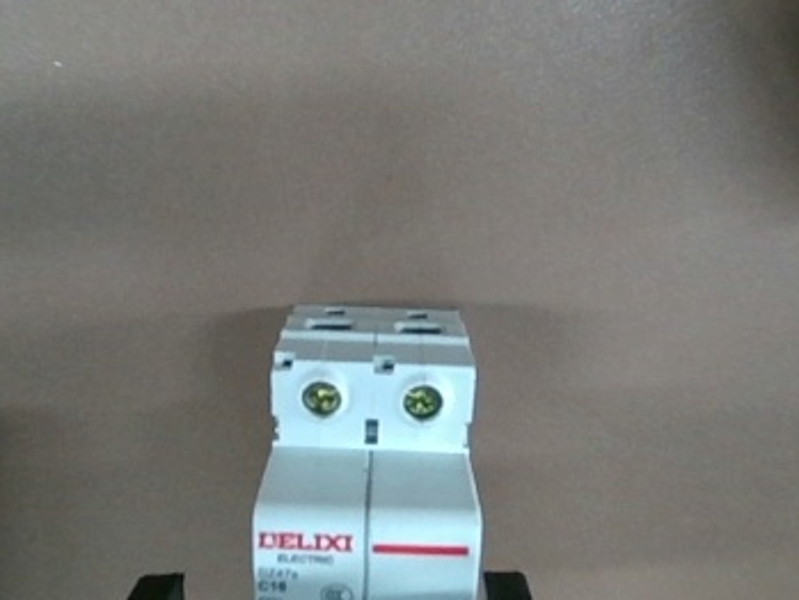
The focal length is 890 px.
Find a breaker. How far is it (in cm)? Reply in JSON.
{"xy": [367, 518], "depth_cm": 13.7}
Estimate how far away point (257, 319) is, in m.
0.194
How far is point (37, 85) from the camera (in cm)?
18.1
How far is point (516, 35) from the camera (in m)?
0.177
